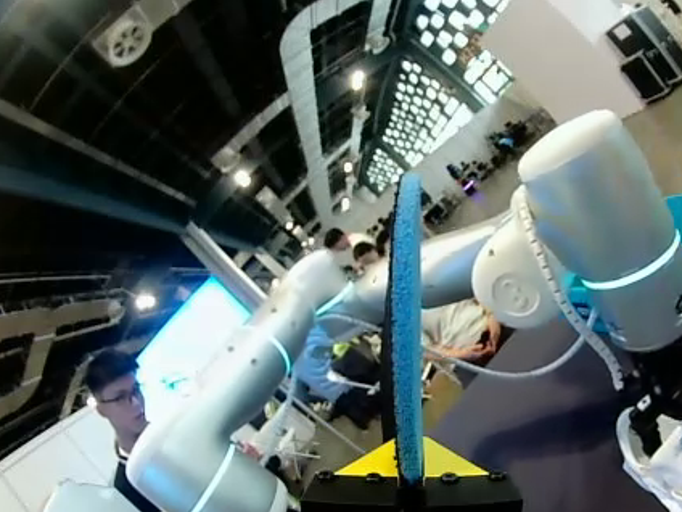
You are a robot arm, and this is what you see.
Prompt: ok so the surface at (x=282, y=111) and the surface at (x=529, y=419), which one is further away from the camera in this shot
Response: surface at (x=282, y=111)

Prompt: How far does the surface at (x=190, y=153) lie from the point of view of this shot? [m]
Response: 5.69

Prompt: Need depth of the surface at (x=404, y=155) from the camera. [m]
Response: 7.77

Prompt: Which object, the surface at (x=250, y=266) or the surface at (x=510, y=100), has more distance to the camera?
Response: surface at (x=250, y=266)

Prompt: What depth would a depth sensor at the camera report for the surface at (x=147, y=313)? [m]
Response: 6.65

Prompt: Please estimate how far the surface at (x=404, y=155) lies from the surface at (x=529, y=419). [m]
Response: 7.77

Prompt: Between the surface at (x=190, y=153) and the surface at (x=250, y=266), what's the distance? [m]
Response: 3.17

